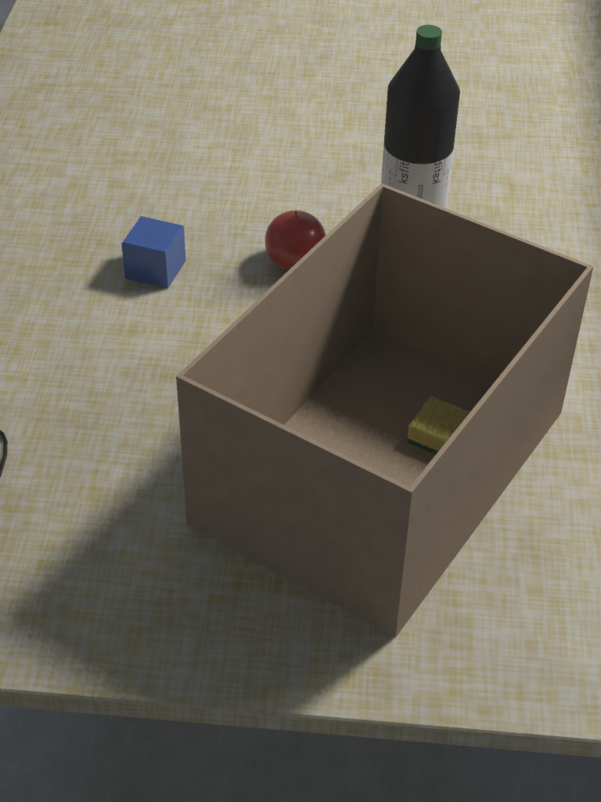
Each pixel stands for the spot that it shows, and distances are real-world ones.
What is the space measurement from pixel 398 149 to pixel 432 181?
6.2 cm

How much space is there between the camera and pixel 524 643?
4.295 feet

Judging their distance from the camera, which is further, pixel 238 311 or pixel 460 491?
pixel 238 311

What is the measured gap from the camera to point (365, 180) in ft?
6.10

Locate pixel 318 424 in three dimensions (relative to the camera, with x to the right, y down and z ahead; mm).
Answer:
(21, 27, 1515)

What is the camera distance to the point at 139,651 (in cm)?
129.6

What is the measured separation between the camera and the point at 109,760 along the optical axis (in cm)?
209.7

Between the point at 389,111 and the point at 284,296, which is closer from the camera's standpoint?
the point at 284,296

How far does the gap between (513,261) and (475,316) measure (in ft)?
0.34

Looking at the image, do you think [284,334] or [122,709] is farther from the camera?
[284,334]

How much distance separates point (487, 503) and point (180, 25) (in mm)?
1115

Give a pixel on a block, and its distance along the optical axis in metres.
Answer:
(153, 251), 1.648 metres

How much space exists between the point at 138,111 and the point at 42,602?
35.59 inches

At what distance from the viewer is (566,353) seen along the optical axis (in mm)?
1440

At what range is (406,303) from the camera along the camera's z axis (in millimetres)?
1568

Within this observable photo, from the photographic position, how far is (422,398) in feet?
5.08

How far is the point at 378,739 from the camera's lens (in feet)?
6.99

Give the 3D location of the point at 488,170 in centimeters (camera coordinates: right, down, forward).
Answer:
(26.9, -32.9, 188.1)
